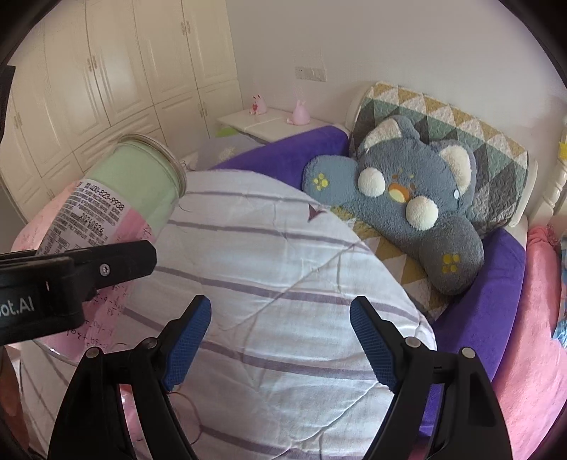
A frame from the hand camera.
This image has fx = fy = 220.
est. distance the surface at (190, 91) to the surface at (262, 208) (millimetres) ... 1824
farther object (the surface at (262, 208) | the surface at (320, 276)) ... surface at (262, 208)
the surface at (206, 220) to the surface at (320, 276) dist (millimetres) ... 151
